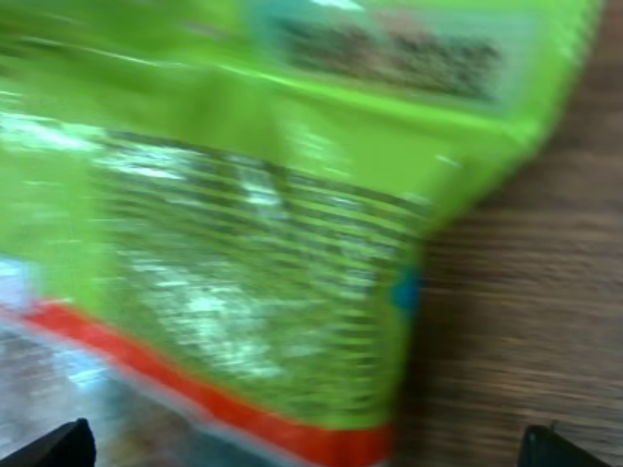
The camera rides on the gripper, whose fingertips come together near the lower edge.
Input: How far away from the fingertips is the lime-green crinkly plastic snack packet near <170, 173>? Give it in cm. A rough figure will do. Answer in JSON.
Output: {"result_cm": 6}
